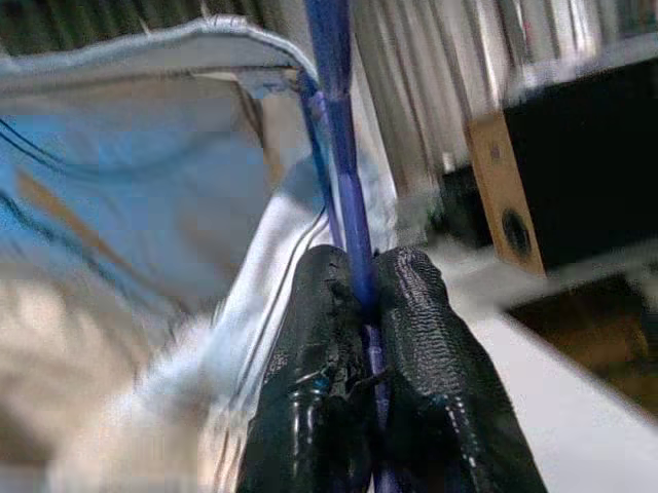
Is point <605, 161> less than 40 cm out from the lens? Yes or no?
no
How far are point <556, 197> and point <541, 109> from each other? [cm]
about 18 cm
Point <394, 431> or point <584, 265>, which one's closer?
point <394, 431>
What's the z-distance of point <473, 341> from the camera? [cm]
about 6 cm
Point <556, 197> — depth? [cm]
about 83 cm
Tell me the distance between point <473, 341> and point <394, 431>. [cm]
about 2 cm
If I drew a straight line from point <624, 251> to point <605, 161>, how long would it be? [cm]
about 19 cm
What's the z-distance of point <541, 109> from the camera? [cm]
about 81 cm
